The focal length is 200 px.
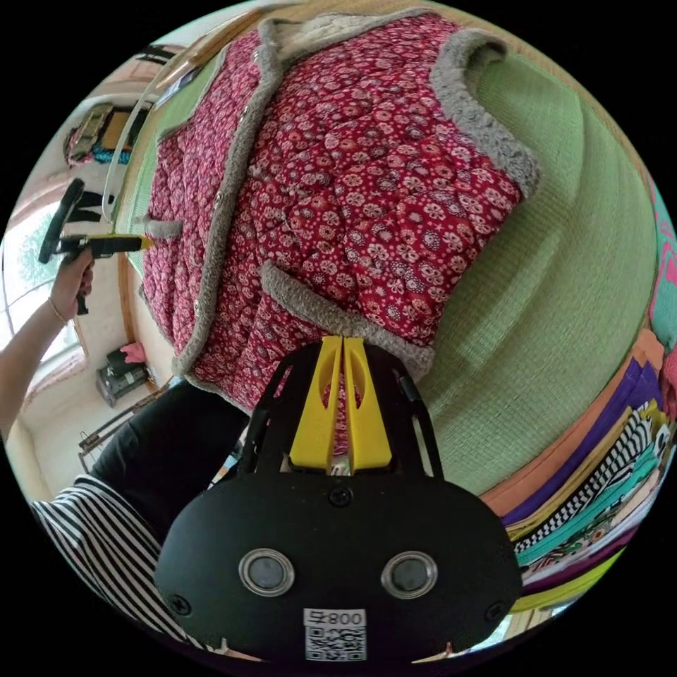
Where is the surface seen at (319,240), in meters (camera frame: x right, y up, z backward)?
(-0.013, 0.061, -0.107)

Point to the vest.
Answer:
(352, 183)

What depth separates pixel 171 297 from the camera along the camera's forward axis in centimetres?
18.3

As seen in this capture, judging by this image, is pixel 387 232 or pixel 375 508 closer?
pixel 375 508

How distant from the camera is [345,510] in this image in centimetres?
4.1

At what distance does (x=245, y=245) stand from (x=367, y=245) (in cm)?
9.3

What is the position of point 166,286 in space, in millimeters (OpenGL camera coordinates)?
(-206, 69, -176)

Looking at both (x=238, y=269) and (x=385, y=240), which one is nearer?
(x=385, y=240)

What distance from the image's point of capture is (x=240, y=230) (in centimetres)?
12.4

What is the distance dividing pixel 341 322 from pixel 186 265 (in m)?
0.17

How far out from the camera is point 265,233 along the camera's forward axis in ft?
0.38

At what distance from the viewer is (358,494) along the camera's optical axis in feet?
0.15

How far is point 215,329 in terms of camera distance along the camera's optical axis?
16.6 centimetres

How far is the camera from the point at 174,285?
0.17 metres

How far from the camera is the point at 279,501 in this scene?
4.2 cm

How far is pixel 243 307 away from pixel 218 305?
0.03 metres

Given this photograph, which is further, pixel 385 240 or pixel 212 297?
pixel 212 297

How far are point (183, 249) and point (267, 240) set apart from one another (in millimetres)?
117
